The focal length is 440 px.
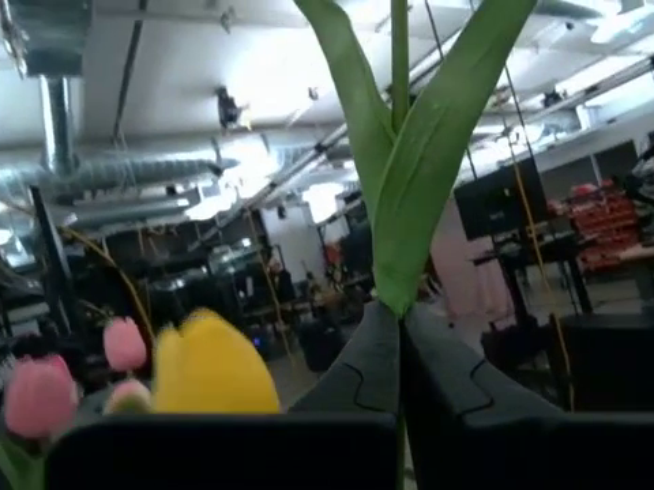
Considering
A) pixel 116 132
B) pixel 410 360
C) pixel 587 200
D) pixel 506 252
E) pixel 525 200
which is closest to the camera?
pixel 410 360

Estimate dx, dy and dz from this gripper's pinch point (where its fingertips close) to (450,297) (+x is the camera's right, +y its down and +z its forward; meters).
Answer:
(1.531, 0.638, 5.332)

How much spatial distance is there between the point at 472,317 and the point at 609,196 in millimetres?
2138

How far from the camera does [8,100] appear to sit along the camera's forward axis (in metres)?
3.53

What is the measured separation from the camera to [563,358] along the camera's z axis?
6.837 feet

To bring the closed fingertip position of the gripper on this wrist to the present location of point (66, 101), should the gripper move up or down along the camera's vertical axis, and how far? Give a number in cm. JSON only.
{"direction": "up", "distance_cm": 108.9}

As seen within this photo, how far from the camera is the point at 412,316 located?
9.5 centimetres

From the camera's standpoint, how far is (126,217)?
535.3 cm

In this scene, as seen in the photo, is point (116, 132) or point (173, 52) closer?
point (173, 52)

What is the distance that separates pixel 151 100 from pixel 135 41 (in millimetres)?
799

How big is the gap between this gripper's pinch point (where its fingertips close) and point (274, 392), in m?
0.05

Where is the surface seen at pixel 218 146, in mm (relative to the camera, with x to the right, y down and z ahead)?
(-1188, -1092, 4986)

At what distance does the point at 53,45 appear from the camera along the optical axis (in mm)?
2767

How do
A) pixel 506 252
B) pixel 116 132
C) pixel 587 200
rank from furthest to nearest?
1. pixel 587 200
2. pixel 116 132
3. pixel 506 252

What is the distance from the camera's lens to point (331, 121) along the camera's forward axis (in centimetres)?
549.8

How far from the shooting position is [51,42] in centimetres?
273.6

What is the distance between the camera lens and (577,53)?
463.0 cm

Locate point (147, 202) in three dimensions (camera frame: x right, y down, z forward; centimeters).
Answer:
(-211.4, -50.8, 538.7)

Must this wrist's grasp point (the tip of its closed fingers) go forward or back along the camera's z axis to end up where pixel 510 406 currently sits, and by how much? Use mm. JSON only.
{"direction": "back", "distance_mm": 50}

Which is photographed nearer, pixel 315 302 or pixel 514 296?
pixel 514 296

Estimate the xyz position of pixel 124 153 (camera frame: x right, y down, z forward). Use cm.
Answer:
(-198.0, -90.3, 447.5)

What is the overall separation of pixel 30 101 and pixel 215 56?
148.2cm

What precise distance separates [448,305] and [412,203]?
221.13 inches

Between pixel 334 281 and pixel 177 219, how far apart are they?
217.0 cm

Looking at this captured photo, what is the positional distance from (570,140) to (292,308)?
4.03m

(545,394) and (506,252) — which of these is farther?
(506,252)

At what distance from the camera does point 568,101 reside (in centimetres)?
519.1
